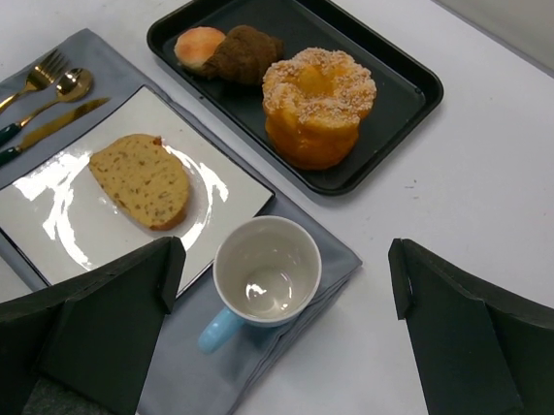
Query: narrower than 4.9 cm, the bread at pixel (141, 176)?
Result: No.
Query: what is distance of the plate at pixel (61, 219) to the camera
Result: 38.5 cm.
